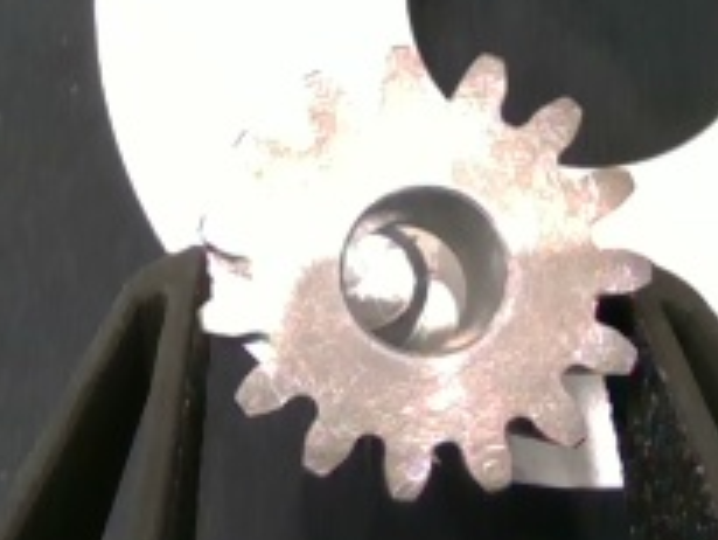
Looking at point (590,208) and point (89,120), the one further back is point (89,120).
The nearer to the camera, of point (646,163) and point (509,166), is point (509,166).
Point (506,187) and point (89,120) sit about 8.5 cm from each other.
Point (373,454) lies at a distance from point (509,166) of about 7.0 cm.
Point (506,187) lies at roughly 10.8 cm from the camera.
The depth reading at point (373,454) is 16.7 cm.
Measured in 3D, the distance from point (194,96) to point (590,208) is 7.7 cm.
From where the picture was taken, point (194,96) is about 16.8 cm away.
